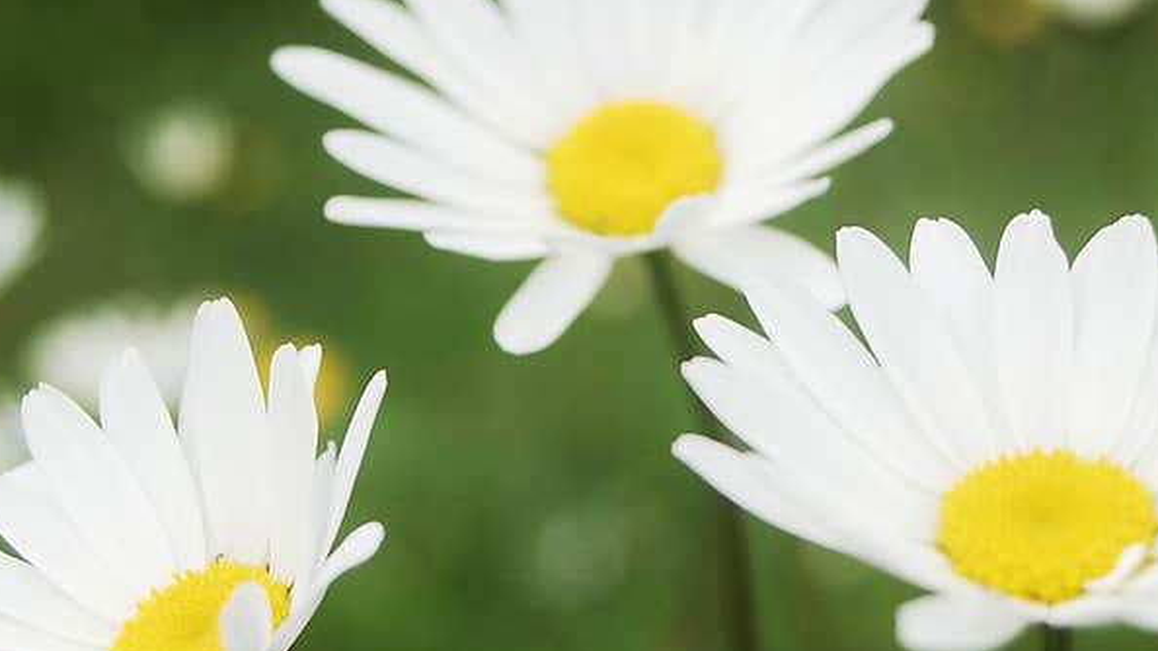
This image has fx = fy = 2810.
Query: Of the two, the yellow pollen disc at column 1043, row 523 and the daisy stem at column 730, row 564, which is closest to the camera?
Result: The yellow pollen disc.
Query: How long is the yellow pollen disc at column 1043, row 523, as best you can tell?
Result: Approx. 0.6 inches.
